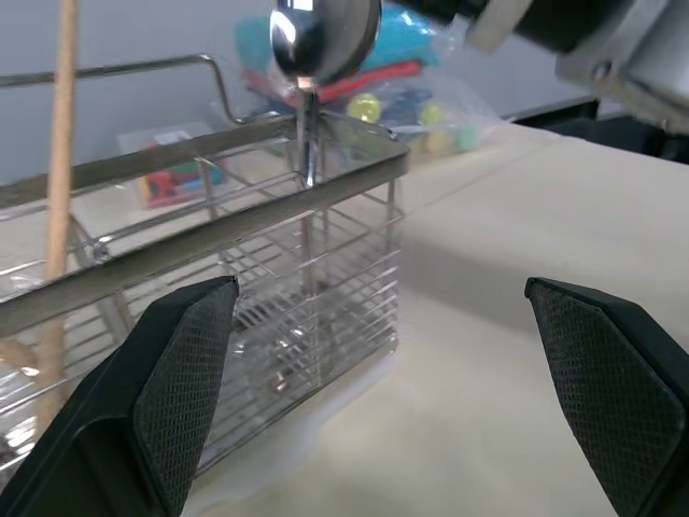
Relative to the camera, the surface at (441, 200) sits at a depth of 46.7 centimetres.
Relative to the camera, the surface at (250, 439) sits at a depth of 22.8 centimetres.
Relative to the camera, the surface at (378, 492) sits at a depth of 20.4 centimetres.
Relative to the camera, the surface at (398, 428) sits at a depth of 23.3 centimetres.
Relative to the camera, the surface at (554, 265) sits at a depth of 35.2 centimetres.
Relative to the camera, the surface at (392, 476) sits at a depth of 21.0 centimetres.
